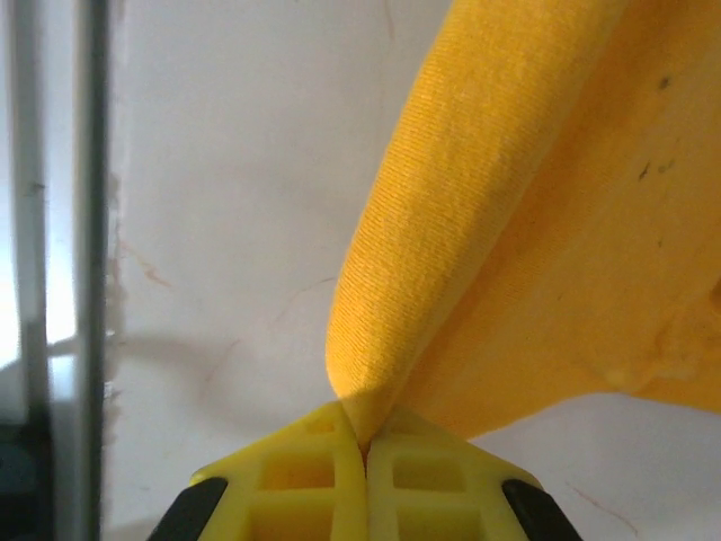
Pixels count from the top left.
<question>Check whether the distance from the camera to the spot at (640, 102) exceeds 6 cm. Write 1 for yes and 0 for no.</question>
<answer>1</answer>
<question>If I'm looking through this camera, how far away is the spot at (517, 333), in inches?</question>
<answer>6.5 in or so.</answer>
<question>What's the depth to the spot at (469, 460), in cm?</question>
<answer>6.9 cm or so.</answer>
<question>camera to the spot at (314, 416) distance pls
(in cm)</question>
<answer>Roughly 8.5 cm.</answer>
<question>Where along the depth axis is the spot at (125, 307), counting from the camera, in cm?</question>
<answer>Around 15.8 cm.</answer>
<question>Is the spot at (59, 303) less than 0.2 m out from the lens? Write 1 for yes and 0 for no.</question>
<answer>1</answer>
